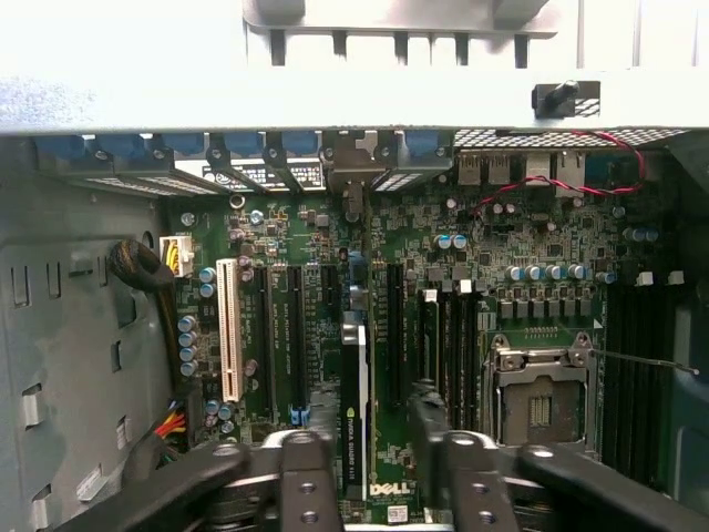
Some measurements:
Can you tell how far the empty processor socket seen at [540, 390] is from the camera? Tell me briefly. Depth: 28.3 centimeters.
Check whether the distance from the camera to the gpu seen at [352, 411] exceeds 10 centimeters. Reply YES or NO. YES
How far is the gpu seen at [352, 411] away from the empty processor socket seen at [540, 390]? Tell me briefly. Best guess: 14.3 centimeters.
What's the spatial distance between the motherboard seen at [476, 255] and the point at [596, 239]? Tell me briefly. Looks like 7.9 centimeters.
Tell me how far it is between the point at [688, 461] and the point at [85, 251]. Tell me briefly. It comes to 37.1 centimeters.
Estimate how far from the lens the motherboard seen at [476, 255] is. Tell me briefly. 27.5 centimeters, roughly.
